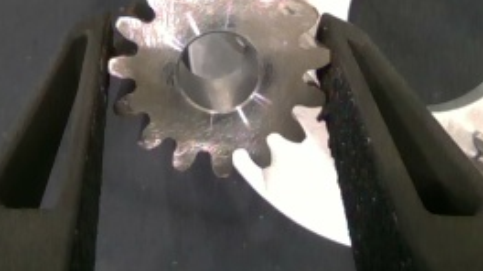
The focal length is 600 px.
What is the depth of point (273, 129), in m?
0.113
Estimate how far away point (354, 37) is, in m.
0.111
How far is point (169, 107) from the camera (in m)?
0.113
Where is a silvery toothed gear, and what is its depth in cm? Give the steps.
Position in the image: (222, 66)
Edge pixels: (135, 85), (315, 42)
Size in the image = sqrt((315 - 135)**2 + (85 - 42)**2) = 185 px
Actual size ~ 3.5 cm
Depth = focal length * actual size / size in the image = 600 * 3.5 / 185 = 11.4 cm
